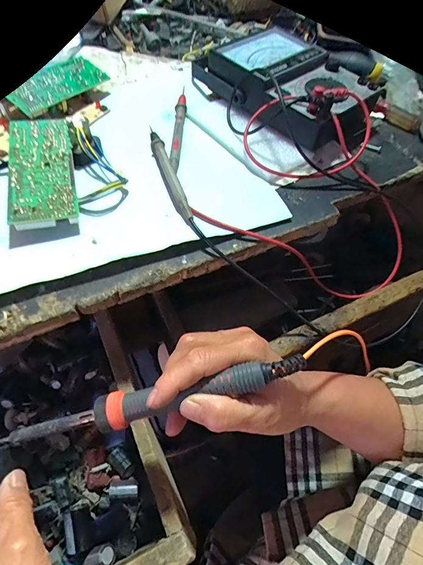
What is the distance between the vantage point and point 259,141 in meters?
0.36

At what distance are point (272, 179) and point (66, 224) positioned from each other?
0.636 ft

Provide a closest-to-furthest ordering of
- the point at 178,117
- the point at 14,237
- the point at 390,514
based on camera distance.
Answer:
the point at 390,514, the point at 14,237, the point at 178,117

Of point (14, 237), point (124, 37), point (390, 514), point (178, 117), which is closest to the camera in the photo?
point (390, 514)

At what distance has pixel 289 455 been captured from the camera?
45.8 cm

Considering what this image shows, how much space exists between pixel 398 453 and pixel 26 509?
0.30m

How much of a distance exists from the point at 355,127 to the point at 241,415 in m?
0.32

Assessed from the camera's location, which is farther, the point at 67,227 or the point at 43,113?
the point at 43,113

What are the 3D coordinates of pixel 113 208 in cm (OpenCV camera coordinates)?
(-8.8, -6.7, 31.3)

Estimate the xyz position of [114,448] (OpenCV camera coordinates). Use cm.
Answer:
(-9.6, 16.3, 34.3)

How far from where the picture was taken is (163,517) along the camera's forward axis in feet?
0.88

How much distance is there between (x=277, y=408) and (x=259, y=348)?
1.72 inches

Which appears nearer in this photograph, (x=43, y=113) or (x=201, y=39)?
(x=43, y=113)

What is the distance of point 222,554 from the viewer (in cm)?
42.8

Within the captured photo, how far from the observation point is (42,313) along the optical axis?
25.8cm

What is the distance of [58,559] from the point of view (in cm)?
29.1

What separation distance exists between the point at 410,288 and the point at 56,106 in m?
0.42

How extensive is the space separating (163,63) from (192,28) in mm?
116

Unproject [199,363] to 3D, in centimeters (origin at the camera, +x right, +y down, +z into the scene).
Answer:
(-0.8, 5.4, 23.4)

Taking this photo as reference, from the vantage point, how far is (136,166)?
34.6 cm

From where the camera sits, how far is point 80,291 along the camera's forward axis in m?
0.27

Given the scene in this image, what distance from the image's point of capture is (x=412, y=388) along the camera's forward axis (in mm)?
311

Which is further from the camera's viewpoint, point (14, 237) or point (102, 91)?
point (102, 91)
